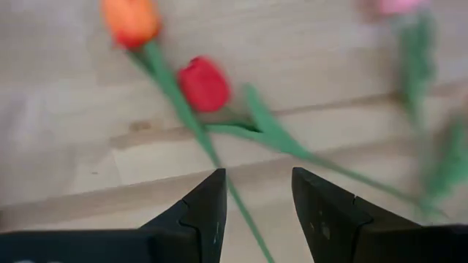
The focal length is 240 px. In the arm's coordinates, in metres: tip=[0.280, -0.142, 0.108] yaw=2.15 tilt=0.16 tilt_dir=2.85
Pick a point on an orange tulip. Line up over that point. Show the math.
Orange tulip: pixel (131, 17)
Spot straight below the gripper: (231, 124)
Gap right in the picture ≈ -0.074 m
Gap up in the picture ≈ 0.086 m
Picture right, in the arm's axes = (cos(yaw), sin(yaw)) = (cos(2.15), sin(2.15)) = (-0.547, 0.837)
Picture up, in the arm's axes = (-sin(yaw), cos(yaw)) = (-0.837, -0.547)
Move = gap right * picture right + gap up * picture up = -0.074 * (-0.547, 0.837) + 0.086 * (-0.837, -0.547) = (-0.032, -0.109) m
Target = tip + move = (0.280, -0.142) + (-0.032, -0.109) = (0.248, -0.251) m
Distance to move = sqrt((-0.032)^2 + (-0.109)^2) = 0.114 m
Lined up before moving (within 0.02 m)? 0.114 >= 0.02, so no
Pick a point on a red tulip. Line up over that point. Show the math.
Red tulip: pixel (205, 83)
Spot straight below the gripper: (231, 124)
Gap right in the picture ≈ -0.023 m
Gap up in the picture ≈ 0.038 m
Picture right, in the arm's axes = (cos(yaw), sin(yaw)) = (cos(2.15), sin(2.15)) = (-0.547, 0.837)
Picture up, in the arm's axes = (-sin(yaw), cos(yaw)) = (-0.837, -0.547)
Move = gap right * picture right + gap up * picture up = -0.023 * (-0.547, 0.837) + 0.038 * (-0.837, -0.547) = (-0.019, -0.040) m
Target = tip + move = (0.280, -0.142) + (-0.019, -0.040) = (0.261, -0.182) m
Distance to move = sqrt((-0.019)^2 + (-0.040)^2) = 0.044 m
Lined up before moving (within 0.02 m)? 0.044 >= 0.02, so no
